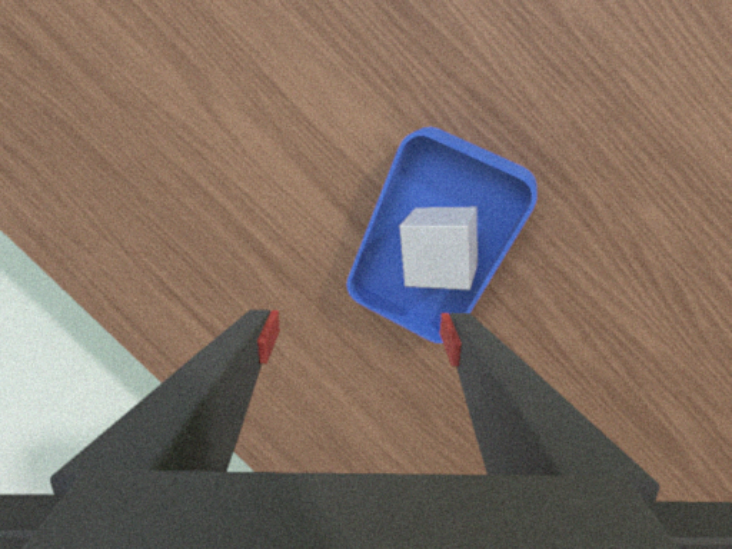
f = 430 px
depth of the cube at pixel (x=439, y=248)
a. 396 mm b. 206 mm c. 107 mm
b

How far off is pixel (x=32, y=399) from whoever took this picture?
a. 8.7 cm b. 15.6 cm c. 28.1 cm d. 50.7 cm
d

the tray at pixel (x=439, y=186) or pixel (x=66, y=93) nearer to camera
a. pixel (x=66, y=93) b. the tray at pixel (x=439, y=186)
b

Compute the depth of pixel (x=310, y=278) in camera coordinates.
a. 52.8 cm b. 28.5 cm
b

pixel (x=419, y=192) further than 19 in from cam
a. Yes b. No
b

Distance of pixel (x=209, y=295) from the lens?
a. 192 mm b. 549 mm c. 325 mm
c

